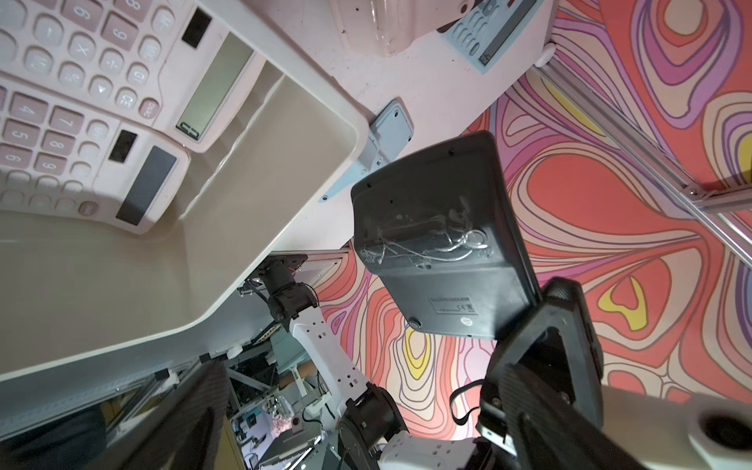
left/right distance from the fingertips to the calculator at (x=129, y=79)
7.6 inches left

If I want the jaws centered on the calculator at (x=129, y=79) vertically in the wrist view, how far up or down do I go?
3.7 inches up

How much more forward travel do the fingers need to be level with the calculator at (x=129, y=79)?
6.7 inches

